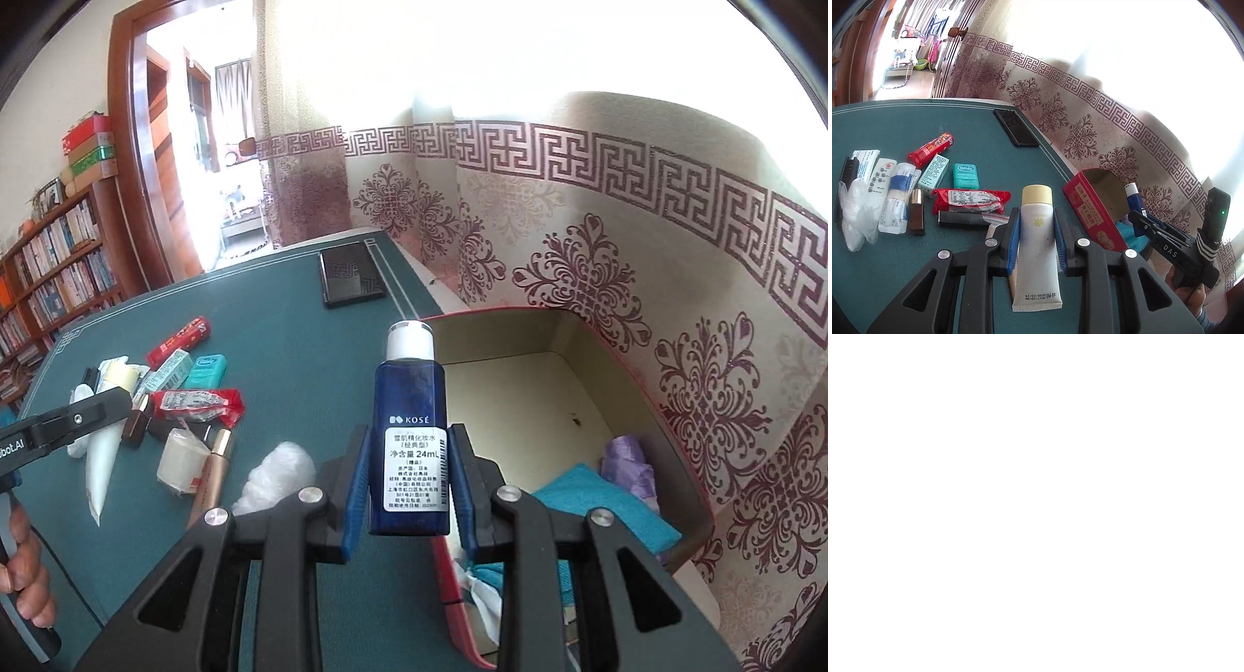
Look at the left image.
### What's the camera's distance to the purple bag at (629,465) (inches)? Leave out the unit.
7.0

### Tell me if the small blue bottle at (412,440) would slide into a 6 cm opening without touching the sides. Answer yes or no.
Yes

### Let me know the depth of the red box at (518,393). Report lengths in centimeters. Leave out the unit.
27.2

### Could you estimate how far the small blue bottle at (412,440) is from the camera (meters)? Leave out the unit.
0.108

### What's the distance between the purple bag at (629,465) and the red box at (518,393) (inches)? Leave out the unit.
4.7

